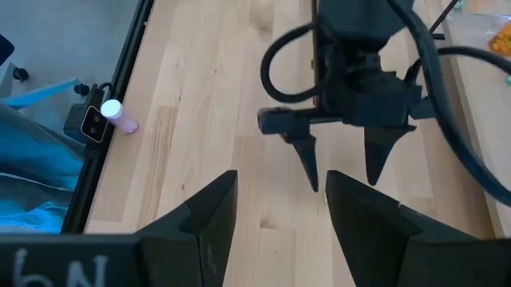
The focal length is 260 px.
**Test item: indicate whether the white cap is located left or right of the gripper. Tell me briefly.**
The white cap? left.

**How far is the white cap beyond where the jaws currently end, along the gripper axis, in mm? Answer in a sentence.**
It's 240 mm.

